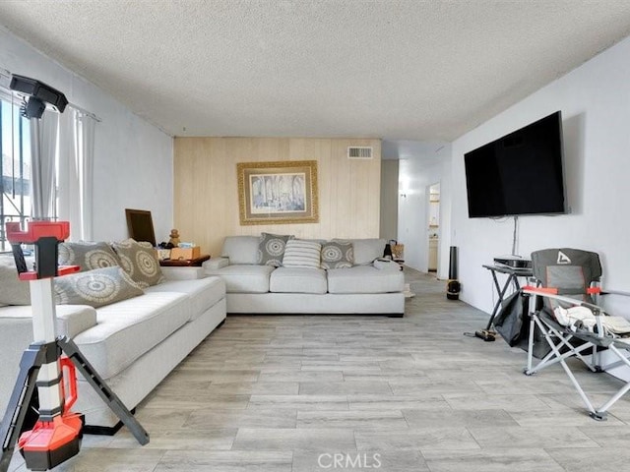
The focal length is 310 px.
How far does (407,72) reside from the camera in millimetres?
2568

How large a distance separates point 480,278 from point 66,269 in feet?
13.3

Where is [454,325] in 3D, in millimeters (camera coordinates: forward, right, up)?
(3283, 1470, -951)

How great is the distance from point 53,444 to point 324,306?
2.65 m

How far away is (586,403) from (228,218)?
420 cm

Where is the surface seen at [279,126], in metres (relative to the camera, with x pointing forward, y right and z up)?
(4.00, -0.46, 1.41)

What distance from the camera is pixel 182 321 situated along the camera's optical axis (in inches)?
89.9

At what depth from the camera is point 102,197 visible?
3.07 metres

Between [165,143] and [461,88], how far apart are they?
3.78 meters

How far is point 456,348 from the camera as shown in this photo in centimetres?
267

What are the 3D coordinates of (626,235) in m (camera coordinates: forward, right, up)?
(2.10, 2.10, 0.00)

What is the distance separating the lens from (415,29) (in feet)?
6.58

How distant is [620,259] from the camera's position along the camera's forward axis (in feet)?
6.97

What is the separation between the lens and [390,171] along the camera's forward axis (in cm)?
708

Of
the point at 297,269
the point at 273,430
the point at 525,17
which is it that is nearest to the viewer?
the point at 273,430

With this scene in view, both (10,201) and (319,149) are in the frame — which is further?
(319,149)

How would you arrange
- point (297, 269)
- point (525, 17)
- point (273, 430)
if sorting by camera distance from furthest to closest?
point (297, 269) > point (525, 17) > point (273, 430)

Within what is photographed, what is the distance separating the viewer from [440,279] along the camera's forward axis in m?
6.06

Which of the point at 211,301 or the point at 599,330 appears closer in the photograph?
the point at 599,330

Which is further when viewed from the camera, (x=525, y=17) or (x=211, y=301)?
(x=211, y=301)

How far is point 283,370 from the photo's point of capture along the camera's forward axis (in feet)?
7.36

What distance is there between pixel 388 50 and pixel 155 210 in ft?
11.0

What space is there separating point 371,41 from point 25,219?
9.16 feet
